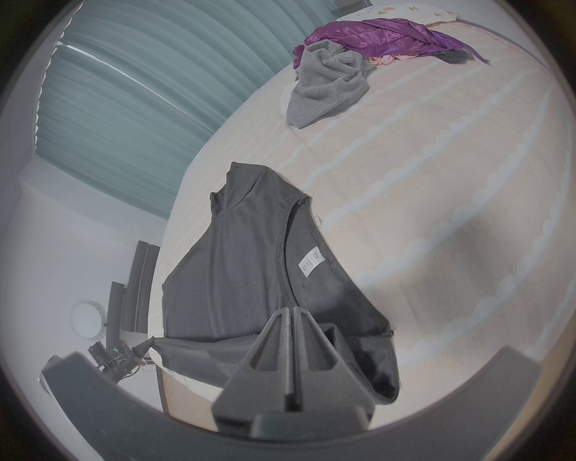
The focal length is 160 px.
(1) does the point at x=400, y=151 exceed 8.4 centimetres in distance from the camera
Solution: Yes.
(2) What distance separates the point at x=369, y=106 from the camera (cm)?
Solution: 19.4
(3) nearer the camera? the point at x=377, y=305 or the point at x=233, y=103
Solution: point at x=377, y=305
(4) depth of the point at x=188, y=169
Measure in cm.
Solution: 117.8
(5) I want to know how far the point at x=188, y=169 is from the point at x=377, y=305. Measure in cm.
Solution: 155.5
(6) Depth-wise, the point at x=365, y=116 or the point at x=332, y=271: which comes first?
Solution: point at x=332, y=271
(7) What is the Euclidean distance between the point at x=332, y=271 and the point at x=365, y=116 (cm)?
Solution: 23.6
